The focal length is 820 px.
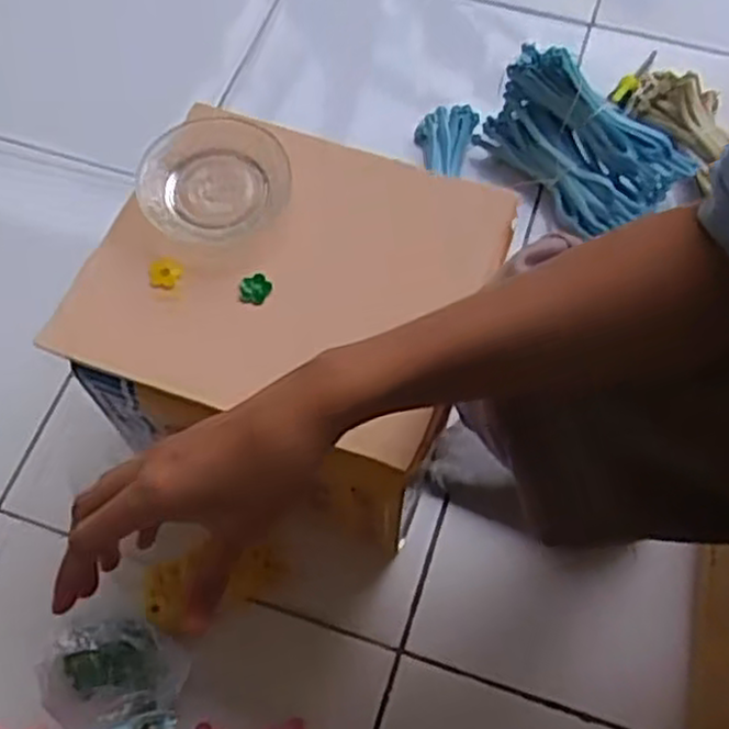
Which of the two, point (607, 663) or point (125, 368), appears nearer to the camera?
point (125, 368)

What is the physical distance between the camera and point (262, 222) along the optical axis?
0.603m

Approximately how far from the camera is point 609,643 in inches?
27.56

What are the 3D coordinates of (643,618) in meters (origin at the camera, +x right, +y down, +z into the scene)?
(0.236, 0.215, 0.698)

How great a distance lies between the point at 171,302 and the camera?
58.5cm

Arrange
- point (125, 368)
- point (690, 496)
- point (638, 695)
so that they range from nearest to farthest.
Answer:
point (690, 496)
point (125, 368)
point (638, 695)

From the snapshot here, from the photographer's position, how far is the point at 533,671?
2.309 ft

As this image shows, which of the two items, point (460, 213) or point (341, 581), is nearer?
point (460, 213)

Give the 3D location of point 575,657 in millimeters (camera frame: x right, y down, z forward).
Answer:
(179, 248, 702)

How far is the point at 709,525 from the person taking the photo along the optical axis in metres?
0.457

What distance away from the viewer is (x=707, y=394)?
1.242 ft

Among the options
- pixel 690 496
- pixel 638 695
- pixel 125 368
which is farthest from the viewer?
pixel 638 695

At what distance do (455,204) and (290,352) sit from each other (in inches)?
6.60

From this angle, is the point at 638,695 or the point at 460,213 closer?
the point at 460,213

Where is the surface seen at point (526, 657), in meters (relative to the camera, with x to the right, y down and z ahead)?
(0.138, 0.250, 0.707)

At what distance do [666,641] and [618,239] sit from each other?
17.90 inches

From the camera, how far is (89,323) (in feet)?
1.867

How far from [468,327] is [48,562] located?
0.570 m

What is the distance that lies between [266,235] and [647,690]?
0.484m

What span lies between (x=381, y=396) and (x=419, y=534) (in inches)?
16.79

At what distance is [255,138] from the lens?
24.61 inches

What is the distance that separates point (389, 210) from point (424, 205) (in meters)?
0.027

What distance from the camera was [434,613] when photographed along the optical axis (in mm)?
720
